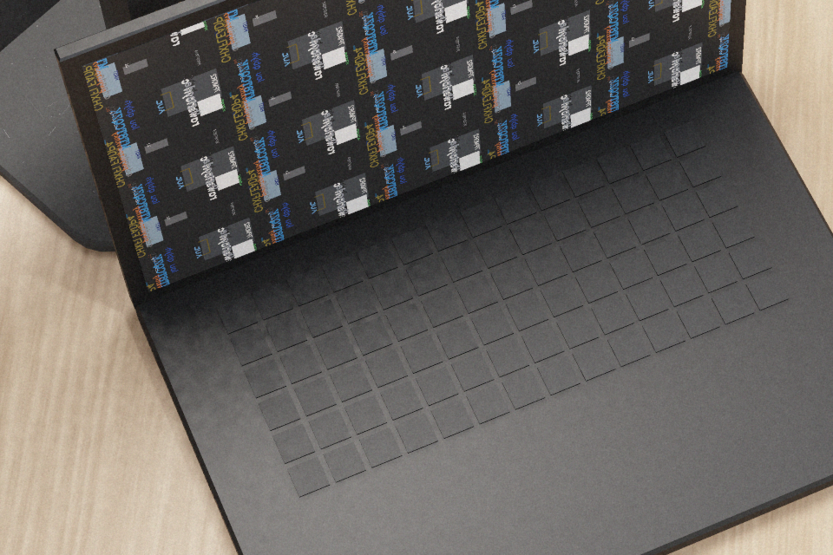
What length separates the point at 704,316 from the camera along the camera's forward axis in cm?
131.7

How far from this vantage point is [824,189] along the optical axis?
4.466 feet

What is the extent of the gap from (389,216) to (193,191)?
12.1 cm

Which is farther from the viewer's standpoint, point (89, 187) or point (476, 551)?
point (89, 187)

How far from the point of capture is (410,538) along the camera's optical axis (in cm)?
127.0

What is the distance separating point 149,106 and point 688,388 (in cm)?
30.3

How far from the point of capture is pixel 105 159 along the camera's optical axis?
1223mm

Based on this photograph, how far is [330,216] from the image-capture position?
133.4 centimetres

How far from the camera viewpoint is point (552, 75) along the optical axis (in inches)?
51.71

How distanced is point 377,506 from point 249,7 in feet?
0.84

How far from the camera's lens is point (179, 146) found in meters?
1.24

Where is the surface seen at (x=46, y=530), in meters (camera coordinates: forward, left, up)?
(1.290, 0.180, -0.123)

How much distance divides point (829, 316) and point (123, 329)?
353 millimetres

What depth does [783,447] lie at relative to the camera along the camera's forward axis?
1.29m

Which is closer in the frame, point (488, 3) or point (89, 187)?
point (488, 3)

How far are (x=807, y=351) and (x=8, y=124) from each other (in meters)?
0.43

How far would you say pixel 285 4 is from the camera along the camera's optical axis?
1186mm

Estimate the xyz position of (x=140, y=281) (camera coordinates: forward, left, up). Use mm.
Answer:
(1313, 137, -2)

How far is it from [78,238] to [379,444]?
194 mm

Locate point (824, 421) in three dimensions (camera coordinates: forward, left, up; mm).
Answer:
(1291, -199, -70)
